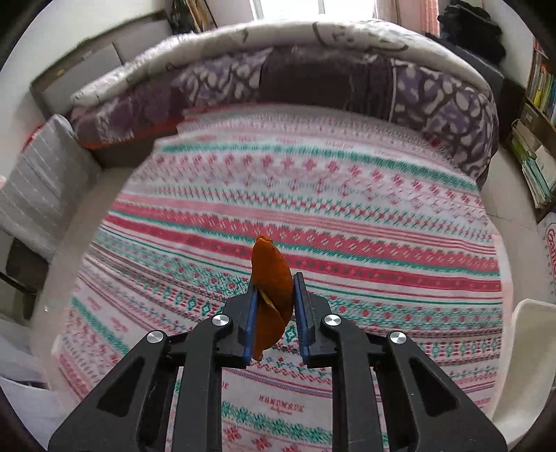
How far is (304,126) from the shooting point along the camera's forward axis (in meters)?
0.321

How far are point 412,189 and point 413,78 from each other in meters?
0.264

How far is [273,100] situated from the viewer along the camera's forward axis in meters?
0.395

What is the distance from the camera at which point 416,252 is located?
0.637 feet

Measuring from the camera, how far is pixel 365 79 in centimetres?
31.5

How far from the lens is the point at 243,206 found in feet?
0.849

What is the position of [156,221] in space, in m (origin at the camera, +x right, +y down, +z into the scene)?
(-0.175, -0.009, 0.273)

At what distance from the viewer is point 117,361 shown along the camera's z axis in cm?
17.2

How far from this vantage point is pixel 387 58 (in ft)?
0.954

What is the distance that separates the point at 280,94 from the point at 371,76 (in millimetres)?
190

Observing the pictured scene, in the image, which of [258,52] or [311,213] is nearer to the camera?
[311,213]

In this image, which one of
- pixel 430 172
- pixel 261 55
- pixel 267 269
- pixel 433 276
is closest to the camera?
pixel 267 269

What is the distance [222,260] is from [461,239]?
28.5 cm

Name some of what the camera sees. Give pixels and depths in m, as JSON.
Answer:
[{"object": "orange peel", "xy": [269, 281], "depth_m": 0.099}]

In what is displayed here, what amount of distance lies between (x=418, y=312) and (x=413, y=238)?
82 millimetres

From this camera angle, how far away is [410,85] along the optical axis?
0.941ft

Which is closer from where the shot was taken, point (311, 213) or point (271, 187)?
point (311, 213)

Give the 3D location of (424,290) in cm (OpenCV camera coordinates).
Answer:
(14.7, 6.4, 17.3)
